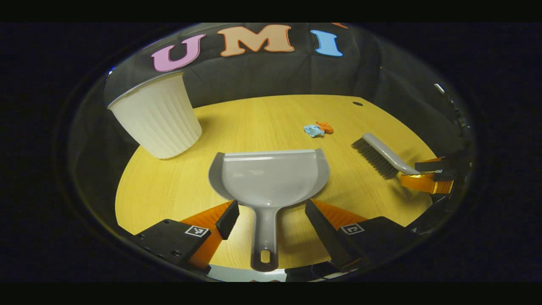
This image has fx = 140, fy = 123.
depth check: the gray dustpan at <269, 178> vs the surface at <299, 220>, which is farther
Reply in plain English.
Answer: Comparing how far the gray dustpan at <269, 178> and the surface at <299, 220> are from the camera, the farther is the gray dustpan at <269, 178>.
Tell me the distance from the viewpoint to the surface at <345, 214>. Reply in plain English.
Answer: From the look of it, the surface at <345, 214> is 9.6cm from the camera.
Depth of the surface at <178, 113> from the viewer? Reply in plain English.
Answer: The surface at <178, 113> is at a depth of 22.8cm.
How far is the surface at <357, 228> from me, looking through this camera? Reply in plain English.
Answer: The estimated depth of the surface at <357, 228> from the camera is 6.7cm.
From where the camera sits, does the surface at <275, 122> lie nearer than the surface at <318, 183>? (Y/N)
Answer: N.
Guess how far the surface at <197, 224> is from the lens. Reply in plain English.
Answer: The surface at <197, 224> sits 8.5cm from the camera.
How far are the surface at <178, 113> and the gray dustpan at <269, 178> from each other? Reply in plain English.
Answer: Between the surface at <178, 113> and the gray dustpan at <269, 178>, the distance is 24.1cm.
